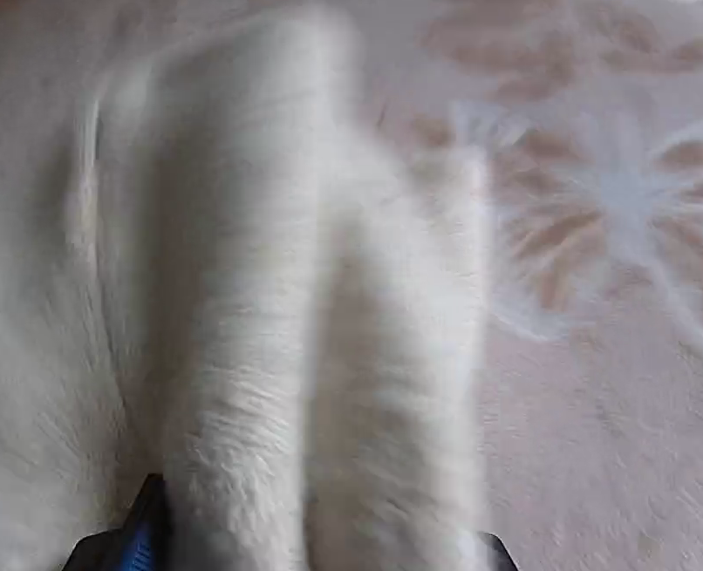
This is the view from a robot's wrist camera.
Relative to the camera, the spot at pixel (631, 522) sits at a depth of 4 inches.
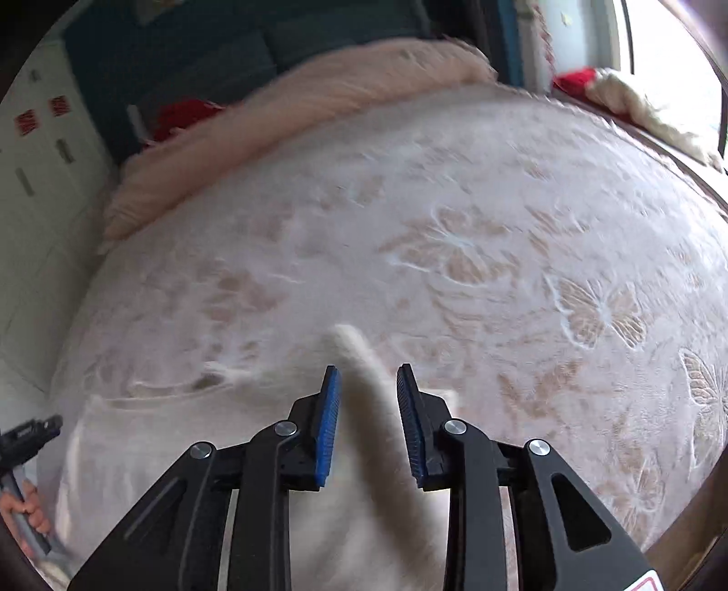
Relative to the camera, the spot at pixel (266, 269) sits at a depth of 14 inches.
